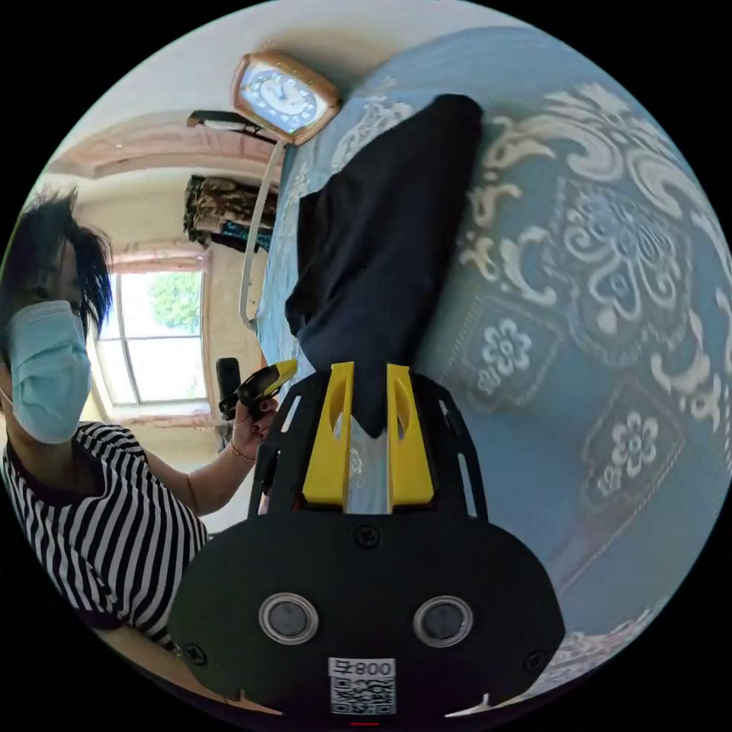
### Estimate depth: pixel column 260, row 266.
255.9 centimetres.

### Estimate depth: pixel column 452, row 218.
12.3 centimetres.

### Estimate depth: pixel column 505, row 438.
11.2 centimetres.

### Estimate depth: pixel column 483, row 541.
4.1 centimetres.

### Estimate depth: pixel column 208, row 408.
331.3 centimetres.

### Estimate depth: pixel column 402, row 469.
6.8 centimetres.

